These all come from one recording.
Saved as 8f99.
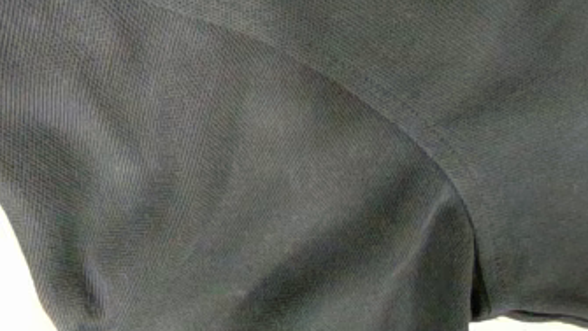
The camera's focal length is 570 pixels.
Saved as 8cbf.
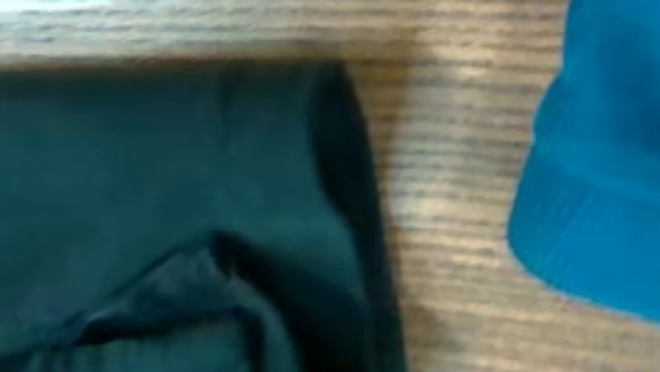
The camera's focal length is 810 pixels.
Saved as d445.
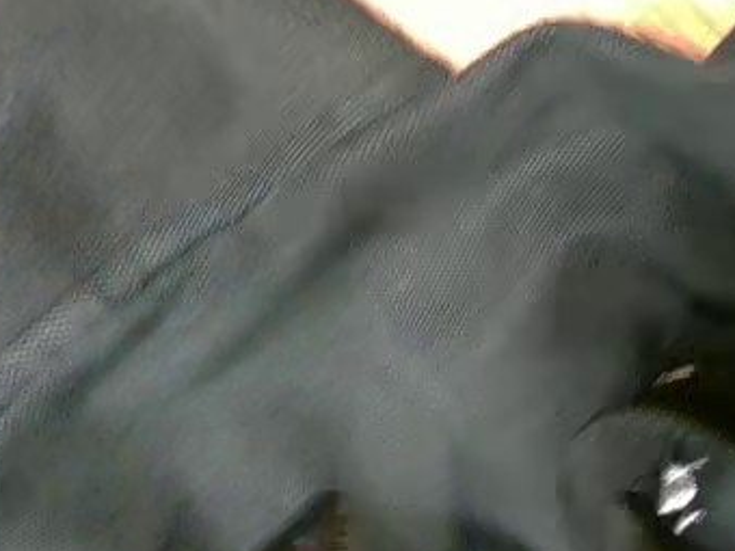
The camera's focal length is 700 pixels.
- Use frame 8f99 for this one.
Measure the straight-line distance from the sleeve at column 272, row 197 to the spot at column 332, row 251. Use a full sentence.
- The distance separating the sleeve at column 272, row 197 and the spot at column 332, row 251 is roughly 28 mm.
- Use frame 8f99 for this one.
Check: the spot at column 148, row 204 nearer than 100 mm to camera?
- No.
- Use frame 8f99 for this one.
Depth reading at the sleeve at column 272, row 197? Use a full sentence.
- The sleeve at column 272, row 197 appears at a camera distance of 160 mm.
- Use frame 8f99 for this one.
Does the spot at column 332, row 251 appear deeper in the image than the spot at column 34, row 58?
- Yes.
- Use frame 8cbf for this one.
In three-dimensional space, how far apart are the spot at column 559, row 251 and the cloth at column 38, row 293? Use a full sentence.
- The segment joining the spot at column 559, row 251 and the cloth at column 38, row 293 has a length of 107 mm.
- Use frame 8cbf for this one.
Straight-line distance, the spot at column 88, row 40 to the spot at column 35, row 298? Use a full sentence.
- Measured in 3D, the distance from the spot at column 88, row 40 to the spot at column 35, row 298 is 58 mm.
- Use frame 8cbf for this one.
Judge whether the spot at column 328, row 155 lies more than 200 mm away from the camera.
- No.
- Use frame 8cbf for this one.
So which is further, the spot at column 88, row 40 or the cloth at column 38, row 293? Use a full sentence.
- Measured from the camera, the farther of the spot at column 88, row 40 and the cloth at column 38, row 293 is the cloth at column 38, row 293.
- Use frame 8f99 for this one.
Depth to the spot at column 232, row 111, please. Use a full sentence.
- The camera is separated from the spot at column 232, row 111 by 144 mm.
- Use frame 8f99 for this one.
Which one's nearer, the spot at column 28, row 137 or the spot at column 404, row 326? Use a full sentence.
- Between the spot at column 28, row 137 and the spot at column 404, row 326, the one closer to the camera is the spot at column 28, row 137.
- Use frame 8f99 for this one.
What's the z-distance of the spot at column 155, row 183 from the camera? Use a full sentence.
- From the lens, the spot at column 155, row 183 is about 151 mm away.
